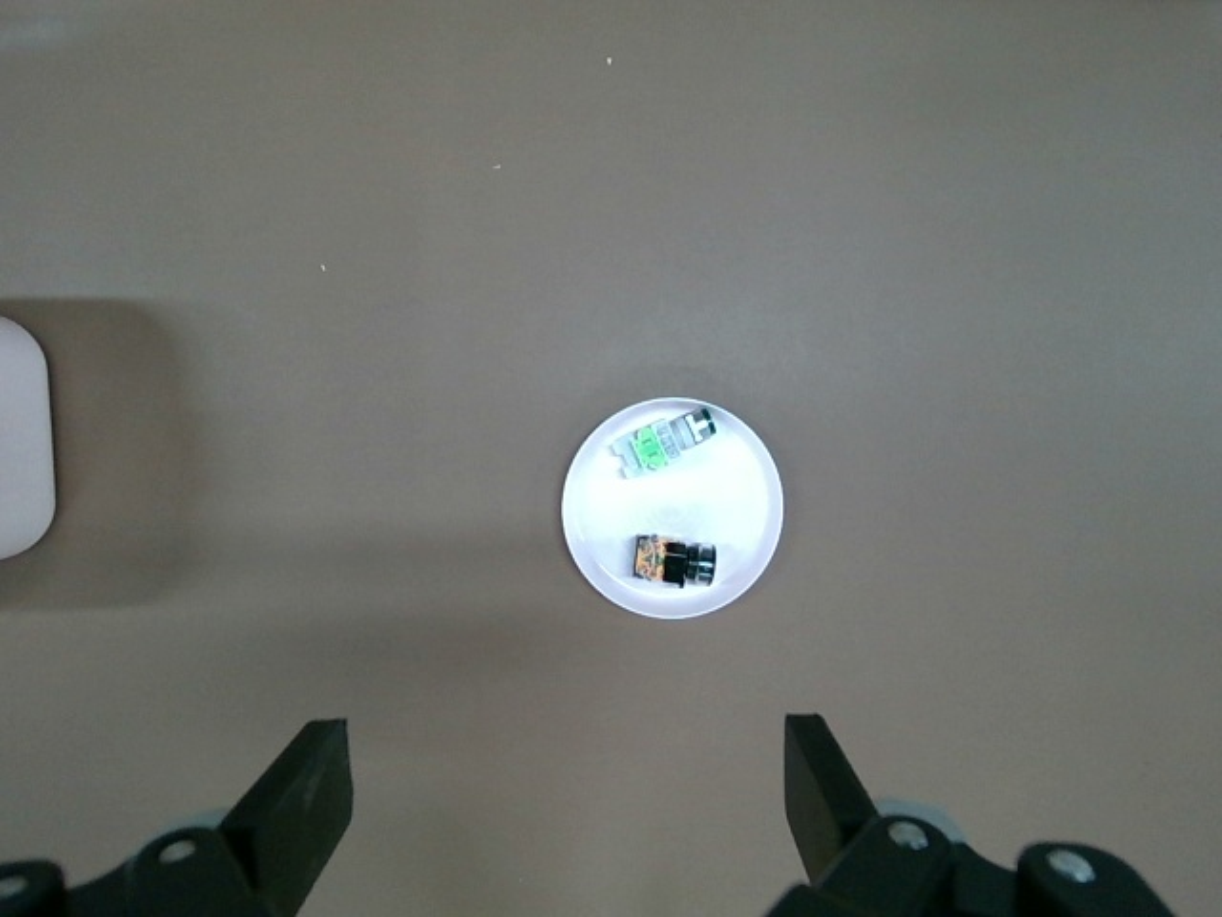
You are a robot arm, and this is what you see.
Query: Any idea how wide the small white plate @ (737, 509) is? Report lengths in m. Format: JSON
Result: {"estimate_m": 0.186}
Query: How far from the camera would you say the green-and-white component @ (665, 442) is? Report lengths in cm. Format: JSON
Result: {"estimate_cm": 59.8}
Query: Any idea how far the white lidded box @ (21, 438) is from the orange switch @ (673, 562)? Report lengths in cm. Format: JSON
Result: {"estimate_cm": 51.3}
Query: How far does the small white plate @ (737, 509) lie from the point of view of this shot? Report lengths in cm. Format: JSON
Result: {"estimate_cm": 62.9}
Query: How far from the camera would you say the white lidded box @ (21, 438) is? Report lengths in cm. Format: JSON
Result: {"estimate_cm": 56.0}
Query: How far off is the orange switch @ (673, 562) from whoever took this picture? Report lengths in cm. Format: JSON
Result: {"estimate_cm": 60.7}
